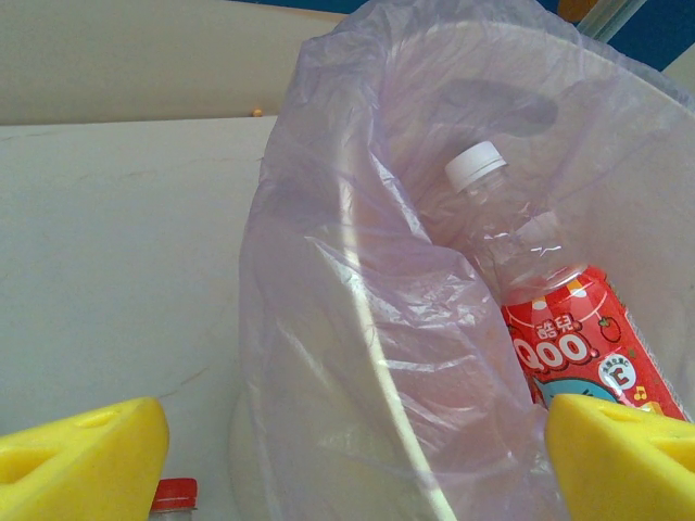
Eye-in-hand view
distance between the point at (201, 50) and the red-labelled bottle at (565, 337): 17.0 in
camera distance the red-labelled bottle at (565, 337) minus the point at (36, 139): -7.5 in
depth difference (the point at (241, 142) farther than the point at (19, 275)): 6.3 in
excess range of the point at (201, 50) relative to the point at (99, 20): 2.7 in
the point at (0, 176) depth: 14.6 in
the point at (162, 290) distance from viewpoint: 14.6 in
